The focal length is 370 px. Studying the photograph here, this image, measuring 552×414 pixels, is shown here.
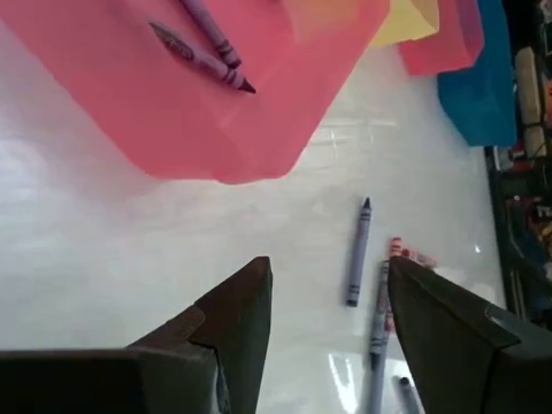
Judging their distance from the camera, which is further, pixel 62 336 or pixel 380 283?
pixel 380 283

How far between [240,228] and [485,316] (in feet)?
0.525

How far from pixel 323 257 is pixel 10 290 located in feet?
0.616

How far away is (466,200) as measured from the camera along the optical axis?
0.558 metres

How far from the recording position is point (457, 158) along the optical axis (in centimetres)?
56.1

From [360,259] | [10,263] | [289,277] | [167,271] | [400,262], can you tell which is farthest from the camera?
[360,259]

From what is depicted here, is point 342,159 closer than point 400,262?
No

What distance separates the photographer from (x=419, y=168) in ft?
1.445

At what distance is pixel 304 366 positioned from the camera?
0.234 m

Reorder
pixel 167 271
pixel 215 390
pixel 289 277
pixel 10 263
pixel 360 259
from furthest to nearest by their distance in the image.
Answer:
pixel 360 259 → pixel 289 277 → pixel 167 271 → pixel 10 263 → pixel 215 390

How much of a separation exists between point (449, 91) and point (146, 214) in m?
0.503

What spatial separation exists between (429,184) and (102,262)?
403 mm

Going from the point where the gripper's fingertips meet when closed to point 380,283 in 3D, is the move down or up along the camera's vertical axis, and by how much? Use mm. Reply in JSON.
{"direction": "down", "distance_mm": 49}

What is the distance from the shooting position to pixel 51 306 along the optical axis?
0.140 meters

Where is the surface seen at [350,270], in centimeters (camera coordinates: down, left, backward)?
(5.1, -6.0, -29.6)

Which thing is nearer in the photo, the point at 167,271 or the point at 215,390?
the point at 215,390

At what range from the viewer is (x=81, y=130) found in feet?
0.521

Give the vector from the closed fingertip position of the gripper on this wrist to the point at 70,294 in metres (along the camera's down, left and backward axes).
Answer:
(0.014, 0.094, -0.037)

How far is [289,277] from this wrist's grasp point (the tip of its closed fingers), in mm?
131

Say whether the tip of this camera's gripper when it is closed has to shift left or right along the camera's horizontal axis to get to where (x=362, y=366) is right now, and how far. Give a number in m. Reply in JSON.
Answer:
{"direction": "right", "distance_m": 0.054}

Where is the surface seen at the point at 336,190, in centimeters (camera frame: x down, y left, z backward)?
(-1.3, -4.9, -29.9)

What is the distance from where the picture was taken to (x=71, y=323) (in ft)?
0.474

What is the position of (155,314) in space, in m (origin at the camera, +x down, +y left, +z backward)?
(0.048, 0.054, -0.170)

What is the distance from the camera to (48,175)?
0.148 m

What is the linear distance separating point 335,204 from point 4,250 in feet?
0.705

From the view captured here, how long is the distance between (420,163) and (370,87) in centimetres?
12.7

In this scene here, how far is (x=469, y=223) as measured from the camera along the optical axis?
0.548 meters
